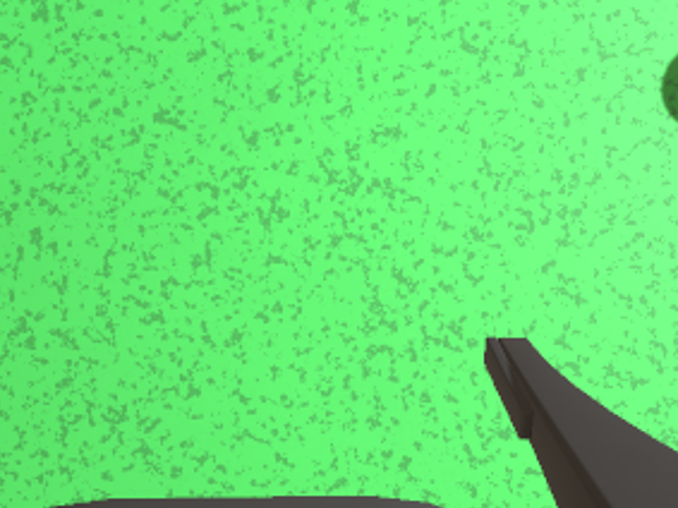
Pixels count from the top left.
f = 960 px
- I'd like the distance from the camera to pixel (13, 418). [cm] Number only.
= 21.2
- Measure the straight-line distance from pixel (13, 418) to pixel (573, 171). [cm] Number only.
= 13.6
- How distant is pixel (116, 101) from pixel (171, 420) in cm? Number only.
= 7.2
- Pixel (334, 77) is how far from the camera in cm? Number only.
= 21.5
- How far does the camera sit from pixel (171, 420) in cm? Number only.
= 21.6
